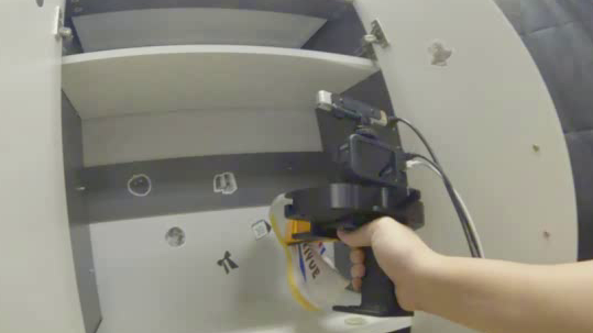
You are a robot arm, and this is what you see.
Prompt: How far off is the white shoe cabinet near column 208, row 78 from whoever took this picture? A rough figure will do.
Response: 55 centimeters

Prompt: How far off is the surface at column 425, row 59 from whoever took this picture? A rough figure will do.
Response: 48 centimeters

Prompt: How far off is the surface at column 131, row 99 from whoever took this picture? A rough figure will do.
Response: 57 centimeters

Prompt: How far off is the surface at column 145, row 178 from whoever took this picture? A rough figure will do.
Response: 62 centimeters

